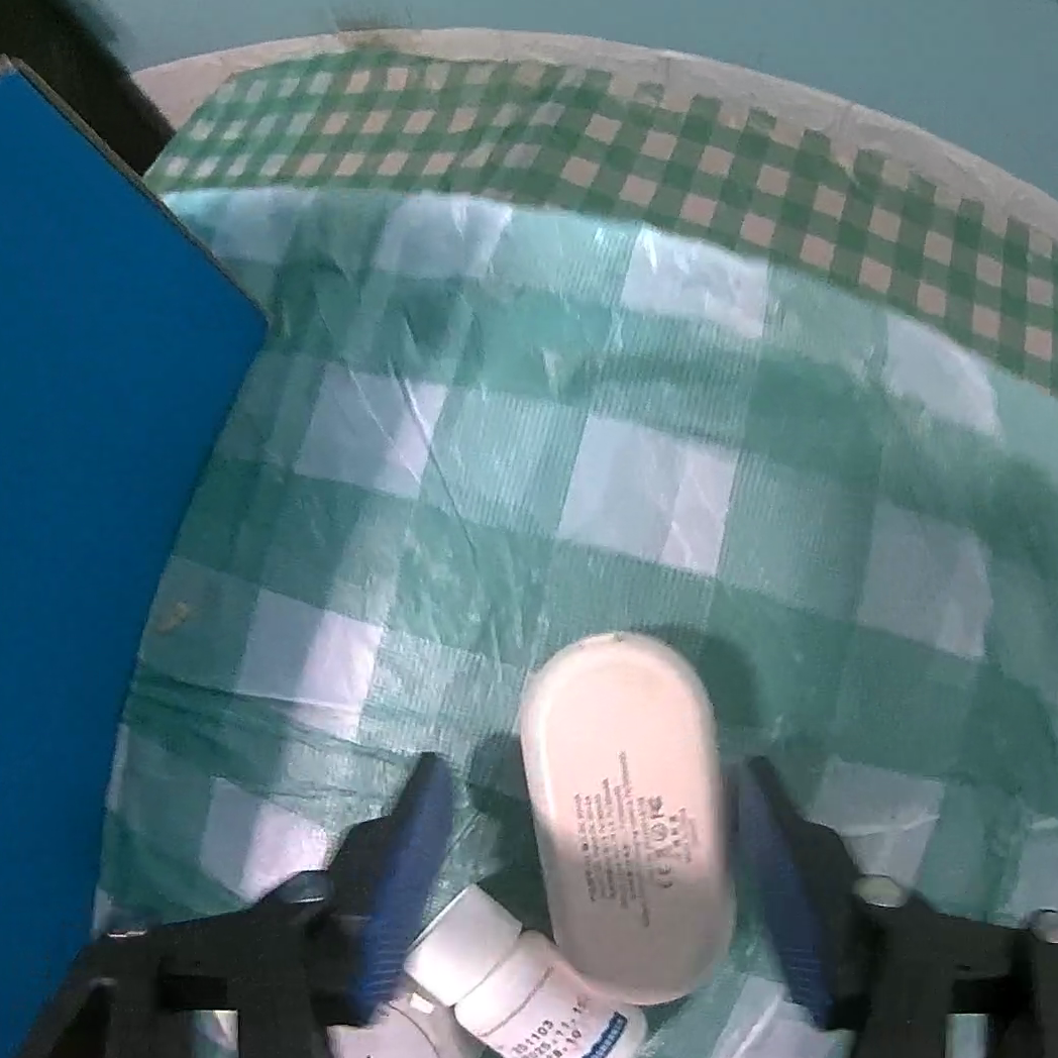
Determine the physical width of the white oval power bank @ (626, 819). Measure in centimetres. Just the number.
3.4
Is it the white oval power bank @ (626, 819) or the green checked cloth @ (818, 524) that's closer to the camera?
white oval power bank
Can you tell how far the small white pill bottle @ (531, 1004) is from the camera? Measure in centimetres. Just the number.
10.2
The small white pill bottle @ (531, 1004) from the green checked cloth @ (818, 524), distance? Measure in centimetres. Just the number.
11.7
